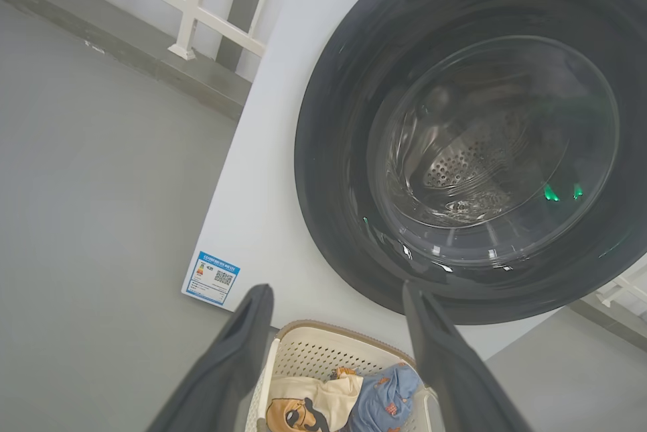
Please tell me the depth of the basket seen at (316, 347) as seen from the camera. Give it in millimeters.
about 541 millimeters

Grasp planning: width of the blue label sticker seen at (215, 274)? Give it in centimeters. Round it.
about 6 centimeters

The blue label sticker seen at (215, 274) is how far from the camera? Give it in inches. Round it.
about 21 inches

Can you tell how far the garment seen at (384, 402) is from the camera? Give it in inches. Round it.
about 20 inches

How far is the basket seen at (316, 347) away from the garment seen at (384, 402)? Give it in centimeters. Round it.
about 13 centimeters

